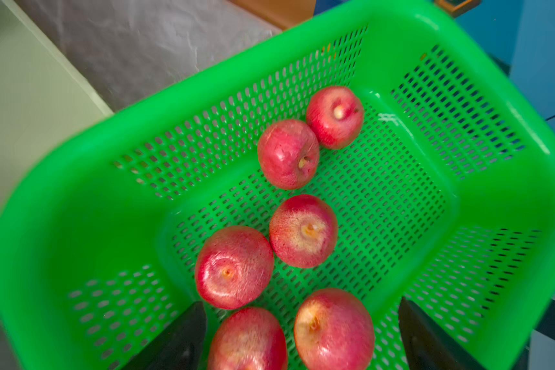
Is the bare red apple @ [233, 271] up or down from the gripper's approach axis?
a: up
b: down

b

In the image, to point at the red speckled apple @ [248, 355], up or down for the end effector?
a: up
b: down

b

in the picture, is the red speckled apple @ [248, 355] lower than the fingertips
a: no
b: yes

b

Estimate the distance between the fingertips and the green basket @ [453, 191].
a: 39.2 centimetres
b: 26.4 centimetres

b

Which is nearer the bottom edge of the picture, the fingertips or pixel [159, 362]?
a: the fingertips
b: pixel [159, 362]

b

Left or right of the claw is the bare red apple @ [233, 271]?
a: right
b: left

b

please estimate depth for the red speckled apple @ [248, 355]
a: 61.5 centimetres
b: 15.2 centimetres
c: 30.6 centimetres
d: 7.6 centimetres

b

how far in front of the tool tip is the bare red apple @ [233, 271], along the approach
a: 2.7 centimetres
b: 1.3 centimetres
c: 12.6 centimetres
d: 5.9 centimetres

d

